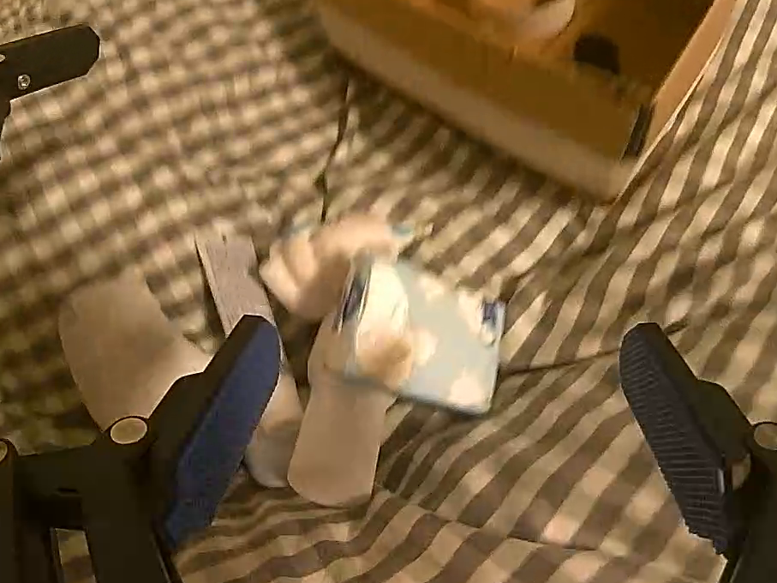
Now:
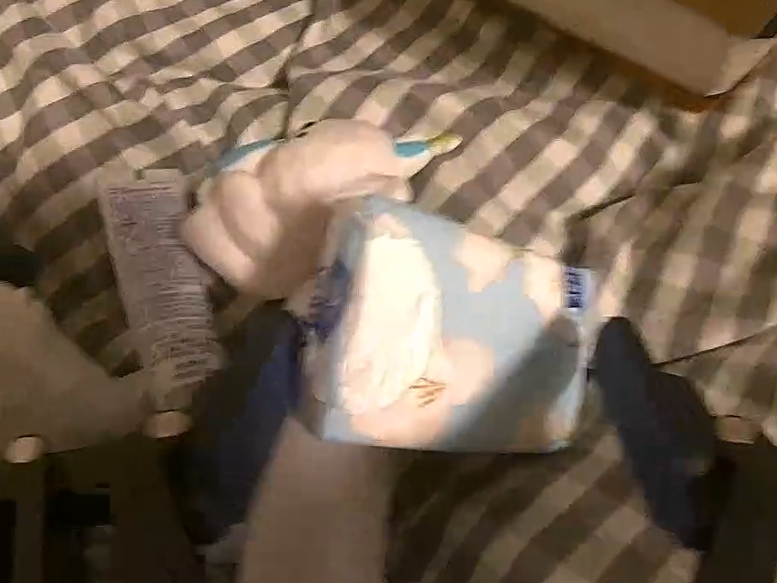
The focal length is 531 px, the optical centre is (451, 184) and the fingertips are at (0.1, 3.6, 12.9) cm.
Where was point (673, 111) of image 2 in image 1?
[588, 207]
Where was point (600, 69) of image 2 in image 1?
[536, 179]
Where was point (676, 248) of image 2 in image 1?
[571, 296]
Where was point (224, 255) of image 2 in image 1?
[284, 288]
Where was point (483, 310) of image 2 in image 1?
[433, 314]
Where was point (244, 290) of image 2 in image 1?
[296, 312]
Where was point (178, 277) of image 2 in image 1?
[255, 300]
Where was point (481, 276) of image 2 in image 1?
[432, 294]
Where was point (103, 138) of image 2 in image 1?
[200, 211]
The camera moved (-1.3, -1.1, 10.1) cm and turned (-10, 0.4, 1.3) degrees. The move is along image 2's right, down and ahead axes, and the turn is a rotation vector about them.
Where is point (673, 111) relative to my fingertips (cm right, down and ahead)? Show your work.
Same point in image 1: (588, 207)
Lens distortion: too large to triangulate
Depth by eye ≈ 20.0 cm
Right of the camera ≈ 9.0 cm
Down from the camera ≈ -2.9 cm
From the fingertips = (right, down, depth) − fingertips = (9.0, -2.9, 20.0) − (0.1, 3.6, 12.9) = (8.9, -6.5, 7.1) cm
Between the fingers? no
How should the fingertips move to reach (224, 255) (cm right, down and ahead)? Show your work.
Same point in image 1: (284, 288)
Lens distortion: too large to triangulate
Depth by eye ≈ 14.3 cm
Right of the camera ≈ -6.6 cm
Down from the camera ≈ 2.1 cm
From the fingertips = (right, down, depth) − fingertips = (-6.6, 2.1, 14.3) − (0.1, 3.6, 12.9) = (-6.7, -1.5, 1.4) cm
Between the fingers? no
